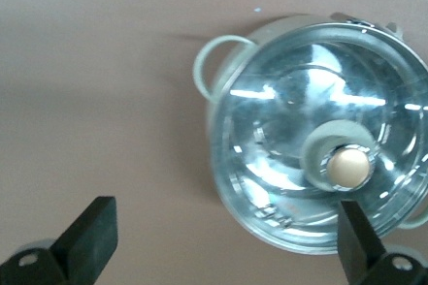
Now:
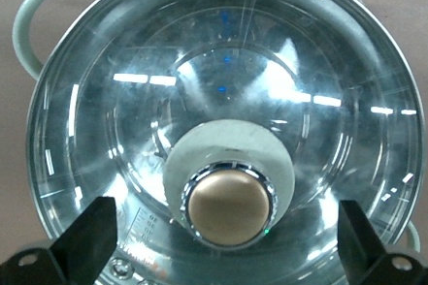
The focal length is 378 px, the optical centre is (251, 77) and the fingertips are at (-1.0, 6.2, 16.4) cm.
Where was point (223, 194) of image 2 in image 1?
[348, 161]
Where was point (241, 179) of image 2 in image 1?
[356, 153]
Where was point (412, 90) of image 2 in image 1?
out of view
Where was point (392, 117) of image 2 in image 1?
[422, 110]
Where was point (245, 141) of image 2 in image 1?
[349, 131]
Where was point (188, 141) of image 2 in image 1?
[317, 133]
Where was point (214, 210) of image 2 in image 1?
[343, 170]
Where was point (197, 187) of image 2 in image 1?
[332, 158]
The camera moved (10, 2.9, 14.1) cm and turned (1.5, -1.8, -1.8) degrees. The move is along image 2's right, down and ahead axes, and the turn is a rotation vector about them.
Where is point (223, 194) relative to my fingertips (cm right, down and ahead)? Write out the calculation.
Same point in image 1: (348, 161)
Lens distortion: small
Without the rotation = (348, 161) rotated by (-1.5, 1.8, 1.8) degrees = (359, 175)
Disparity in x = 359 - 223 = 136 px
Pixels from centre = 359 - 251 = 108 px
Depth = (focal length * move right - pixels from centre * move ahead) / disparity = (378 * 10 - 108 * 14.1) / 136 = (3780 - 1522.8) / 136 = 2257.2 / 136 = 16.6 cm
Right of the camera = (x - centre x) * depth / focal length = (223 - 251) * 16.6 / 378 = -1.2 cm
Down from the camera = (y - centre y) * depth / focal length = (194 - 77) * 16.6 / 378 = 5.1 cm
From the fingertips = (right, down, depth) - fingertips = (-1.2, 5.1, 16.6) - (-1.0, 6.2, 16.4) = (-0.2, -1.1, 0.2) cm
Would the fingertips close on that exact spot? maybe
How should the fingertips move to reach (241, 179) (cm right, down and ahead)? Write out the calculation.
Same point in image 1: (356, 153)
Lens distortion: small
Without the rotation = (356, 153) rotated by (-1.5, 1.8, 1.8) degrees = (367, 168)
Disparity in x = 367 - 241 = 126 px
Pixels from centre = 367 - 251 = 116 px
Depth = (focal length * move right - pixels from centre * move ahead) / disparity = (378 * 10 - 116 * 14.1) / 126 = (3780 - 1635.6) / 126 = 2144.4 / 126 = 17.0 cm
Right of the camera = (x - centre x) * depth / focal length = (241 - 251) * 17.0 / 378 = -0.4 cm
Down from the camera = (y - centre y) * depth / focal length = (179 - 77) * 17.0 / 378 = 4.6 cm
From the fingertips = (right, down, depth) - fingertips = (-0.4, 4.6, 17.0) - (-1.0, 6.2, 16.4) = (0.6, -1.6, 0.6) cm
Would the fingertips close on that exact spot? maybe
